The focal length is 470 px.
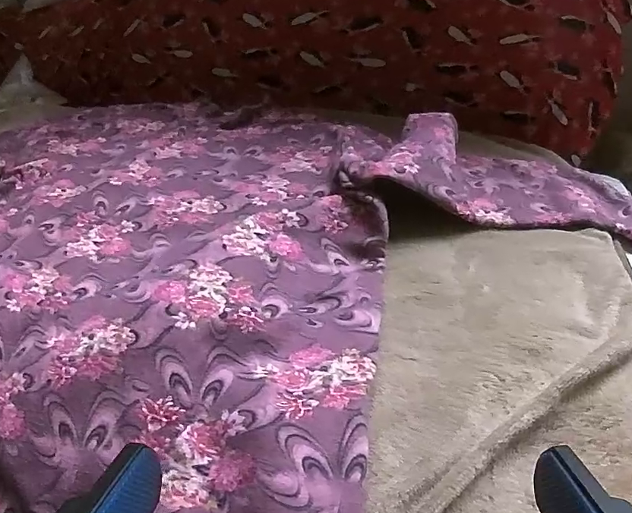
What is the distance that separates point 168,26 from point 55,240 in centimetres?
49.0

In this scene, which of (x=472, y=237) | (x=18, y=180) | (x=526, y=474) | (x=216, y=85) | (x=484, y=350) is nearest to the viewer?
(x=526, y=474)

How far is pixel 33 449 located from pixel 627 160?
0.899 m

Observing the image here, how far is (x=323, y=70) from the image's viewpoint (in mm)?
646

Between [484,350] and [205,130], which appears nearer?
[484,350]

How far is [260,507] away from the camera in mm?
179

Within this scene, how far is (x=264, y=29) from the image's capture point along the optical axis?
2.075ft

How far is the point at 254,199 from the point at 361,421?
22.7 cm

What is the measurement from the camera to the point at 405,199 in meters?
0.396

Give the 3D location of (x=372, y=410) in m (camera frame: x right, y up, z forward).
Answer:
(0.030, -0.082, 0.237)

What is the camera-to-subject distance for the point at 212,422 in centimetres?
21.7

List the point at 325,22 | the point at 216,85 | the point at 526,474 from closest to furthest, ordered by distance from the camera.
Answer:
1. the point at 526,474
2. the point at 325,22
3. the point at 216,85

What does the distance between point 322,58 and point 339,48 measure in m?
0.030

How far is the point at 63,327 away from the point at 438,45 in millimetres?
563

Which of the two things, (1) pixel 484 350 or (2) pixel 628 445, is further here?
(1) pixel 484 350

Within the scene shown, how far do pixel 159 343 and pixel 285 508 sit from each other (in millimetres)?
111

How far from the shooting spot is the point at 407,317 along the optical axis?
294mm

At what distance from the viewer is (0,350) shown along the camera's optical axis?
9.37 inches

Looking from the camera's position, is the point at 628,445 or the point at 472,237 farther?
the point at 472,237

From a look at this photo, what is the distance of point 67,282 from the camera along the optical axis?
0.942ft

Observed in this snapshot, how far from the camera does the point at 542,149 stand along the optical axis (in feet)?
1.741

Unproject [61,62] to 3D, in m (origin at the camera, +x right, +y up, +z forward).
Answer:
(-0.484, 0.382, 0.740)

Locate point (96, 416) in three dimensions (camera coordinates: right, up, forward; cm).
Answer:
(-11.4, -7.9, 21.1)
